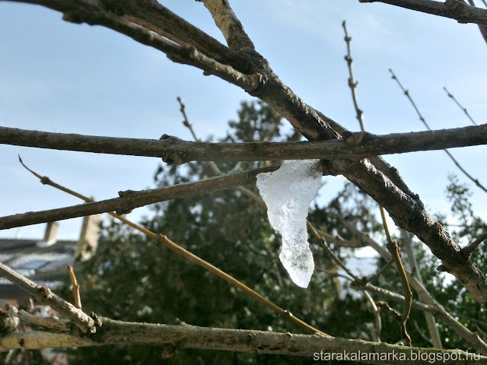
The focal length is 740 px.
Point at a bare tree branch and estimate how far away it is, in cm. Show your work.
Pixel: (192, 258)
Opposite edges: (19, 157), (325, 333)
Size in pixels = sqrt((325 - 19)^2 + (333 - 157)^2) = 353 px
Real size ≈ 23.3 cm
Depth = focal length * real size / size in pixels = 740 * 23.3 / 353 = 48.8 cm
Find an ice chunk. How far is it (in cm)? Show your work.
Pixel: (292, 211)
Opposite edges: (289, 161), (297, 284)
Size in pixels = sqrt((297 - 289)^2 + (284 - 161)^2) = 123 px
Real size ≈ 7.1 cm
Depth = focal length * real size / size in pixels = 740 * 7.1 / 123 = 42.7 cm
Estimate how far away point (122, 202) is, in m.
0.354
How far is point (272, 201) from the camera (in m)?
0.421
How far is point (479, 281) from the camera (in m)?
0.416
